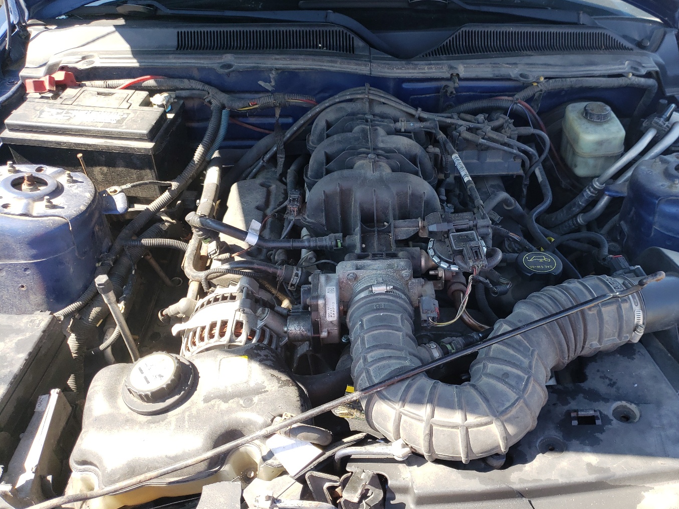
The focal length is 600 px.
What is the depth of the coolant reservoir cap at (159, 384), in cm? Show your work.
Opposite edges: (122, 384), (195, 384)
True size: about 9.3 cm
Apparent size = 195 - 122 = 73 px
Distance = focal length * true size / apparent size = 600 * 9.3 / 73 = 76.4 cm
